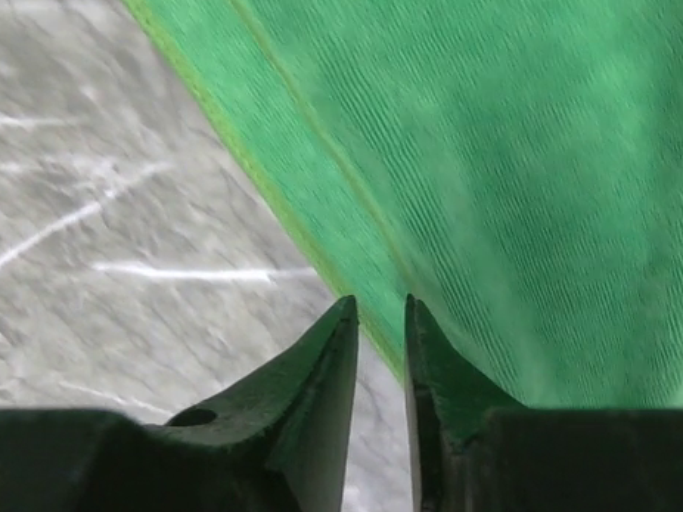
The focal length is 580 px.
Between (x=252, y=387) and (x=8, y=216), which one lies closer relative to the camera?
(x=252, y=387)

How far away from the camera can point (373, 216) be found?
0.17m

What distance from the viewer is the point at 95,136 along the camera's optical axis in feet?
0.55

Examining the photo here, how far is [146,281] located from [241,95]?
0.07m

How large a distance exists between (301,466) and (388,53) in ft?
0.33

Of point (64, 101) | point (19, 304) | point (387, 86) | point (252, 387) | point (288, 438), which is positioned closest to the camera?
point (288, 438)

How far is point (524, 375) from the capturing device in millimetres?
192

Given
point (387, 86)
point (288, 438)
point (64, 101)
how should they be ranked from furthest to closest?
point (64, 101) > point (387, 86) > point (288, 438)

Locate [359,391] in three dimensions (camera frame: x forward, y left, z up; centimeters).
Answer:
(20.9, -0.7, -4.9)

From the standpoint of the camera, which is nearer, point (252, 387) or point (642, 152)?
point (252, 387)

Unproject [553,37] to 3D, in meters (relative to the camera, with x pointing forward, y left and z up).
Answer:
(0.133, -0.051, 0.052)

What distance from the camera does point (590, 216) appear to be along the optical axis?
15.4 centimetres

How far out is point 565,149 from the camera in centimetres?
14.8

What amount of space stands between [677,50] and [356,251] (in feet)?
0.33

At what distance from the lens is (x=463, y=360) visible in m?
0.10

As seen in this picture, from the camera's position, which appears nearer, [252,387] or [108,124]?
[252,387]

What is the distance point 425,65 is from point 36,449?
125 millimetres

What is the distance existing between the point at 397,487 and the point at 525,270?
0.12m

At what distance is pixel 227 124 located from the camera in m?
0.16

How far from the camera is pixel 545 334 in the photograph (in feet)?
0.59

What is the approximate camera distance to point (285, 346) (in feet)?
0.66

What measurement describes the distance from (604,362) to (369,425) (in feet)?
0.29

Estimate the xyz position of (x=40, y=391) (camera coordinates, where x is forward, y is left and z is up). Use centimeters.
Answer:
(23.3, 11.4, -5.2)
